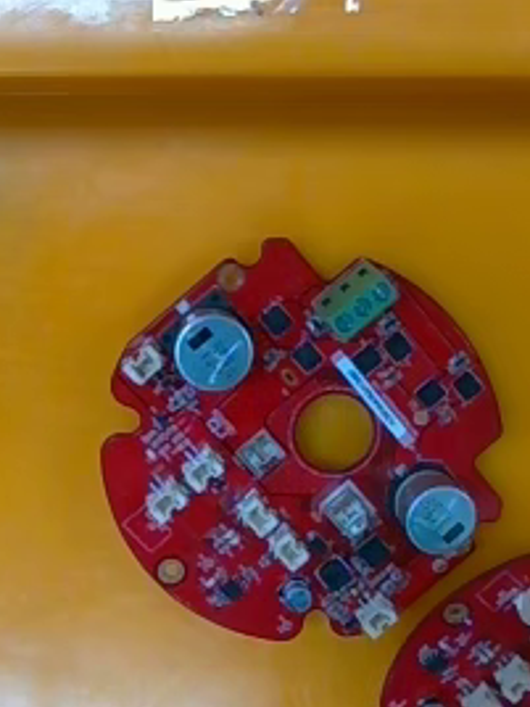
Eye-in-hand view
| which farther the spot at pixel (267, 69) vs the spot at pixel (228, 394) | The spot at pixel (228, 394) |
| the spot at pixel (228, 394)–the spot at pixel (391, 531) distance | 2.0 inches |
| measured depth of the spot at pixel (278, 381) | 9.3 inches |
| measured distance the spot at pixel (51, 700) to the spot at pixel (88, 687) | 0.4 inches |
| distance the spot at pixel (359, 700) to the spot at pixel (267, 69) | 6.7 inches |
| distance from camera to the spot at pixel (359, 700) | 10.5 inches |
